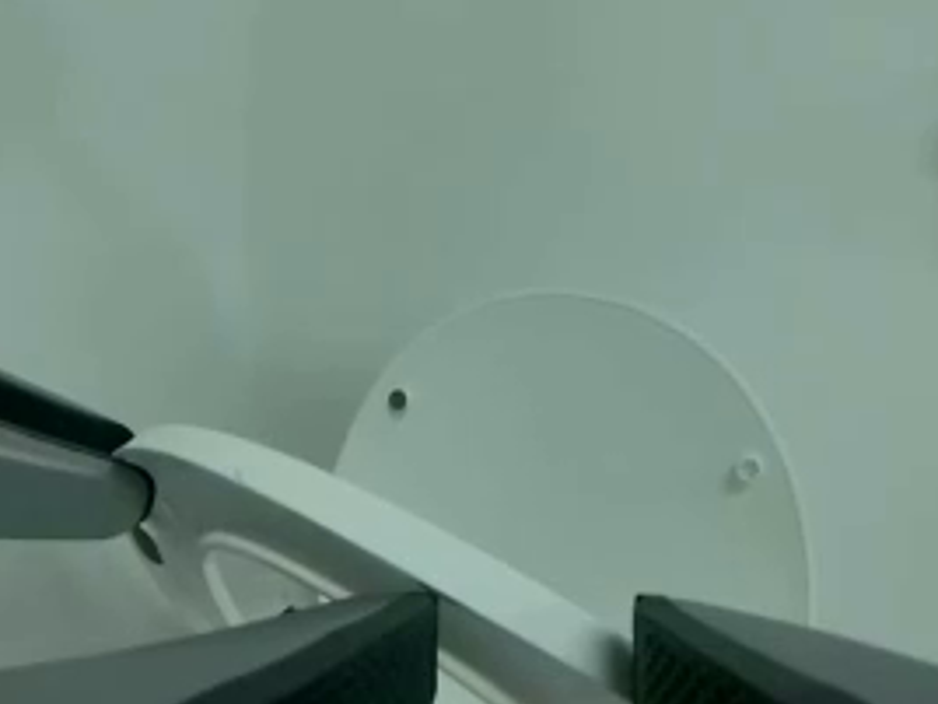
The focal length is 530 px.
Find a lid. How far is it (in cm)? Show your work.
Location: (561, 432)
Opposite edges: (412, 346), (809, 569)
Apparent size = √((809 − 412)² + (569 − 346)²) = 455 px
Real size ≈ 30.2 cm
Depth = focal length × real size ÷ apparent size = 530 × 30.2 ÷ 455 = 35.2 cm
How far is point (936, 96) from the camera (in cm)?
43.9
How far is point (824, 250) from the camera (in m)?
0.51
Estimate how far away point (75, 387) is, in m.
0.58
